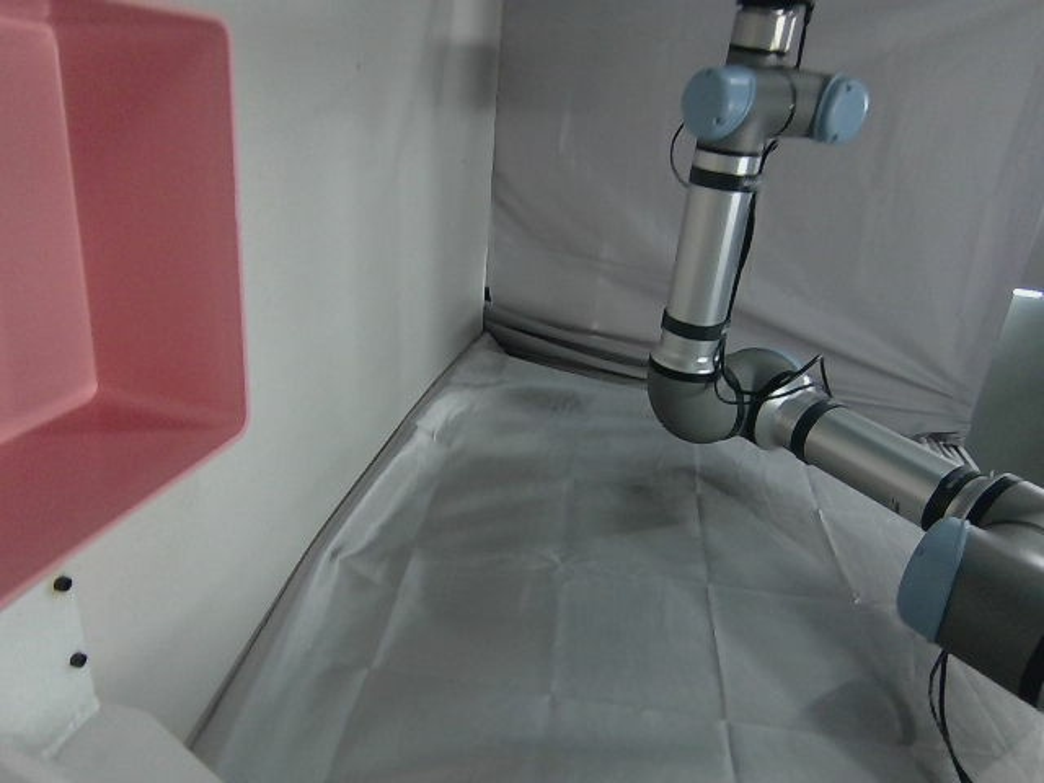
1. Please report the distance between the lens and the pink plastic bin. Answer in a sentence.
That's 460 mm.
